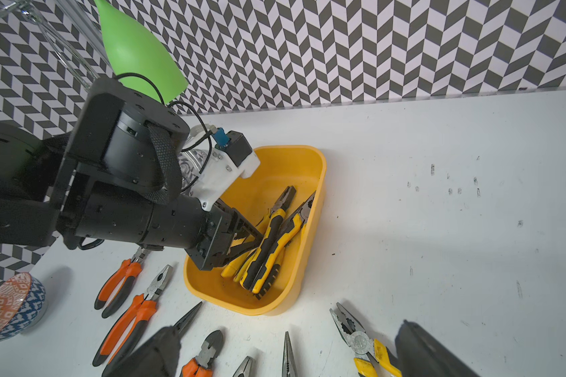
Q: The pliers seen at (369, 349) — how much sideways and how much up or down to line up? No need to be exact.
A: Right by 0.10 m; down by 0.14 m.
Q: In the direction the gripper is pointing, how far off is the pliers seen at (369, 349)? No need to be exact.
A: 0.08 m.
